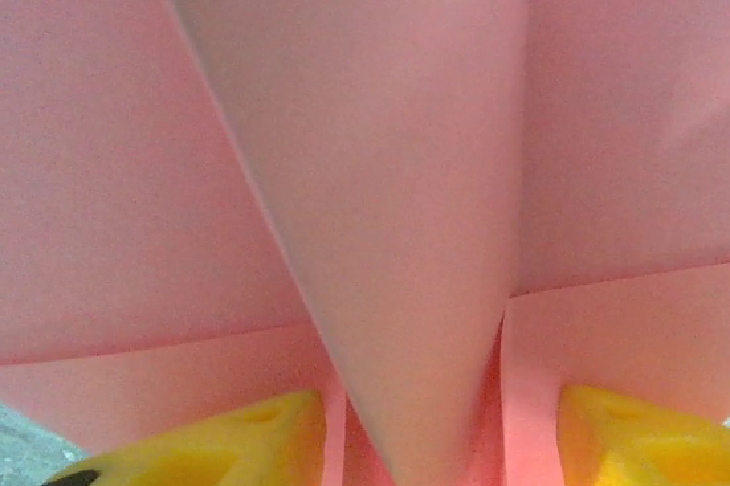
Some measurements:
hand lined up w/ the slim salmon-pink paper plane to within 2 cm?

Nope.

